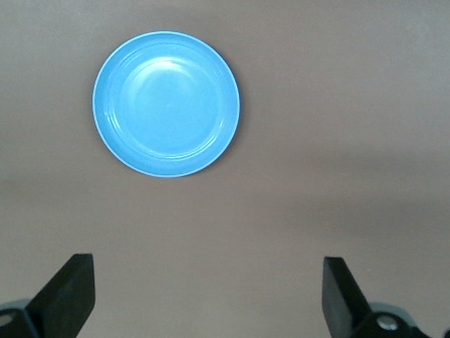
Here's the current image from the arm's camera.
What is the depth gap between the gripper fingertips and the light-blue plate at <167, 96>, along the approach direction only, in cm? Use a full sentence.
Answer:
Along the tool axis, the light-blue plate at <167, 96> sits beyond the tool tip by 38.8 centimeters.
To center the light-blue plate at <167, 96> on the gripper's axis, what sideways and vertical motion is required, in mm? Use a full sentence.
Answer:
The sideways and vertical offset from the gripper's axis to the light-blue plate at <167, 96> is 83 millimeters left and 52 millimeters up.
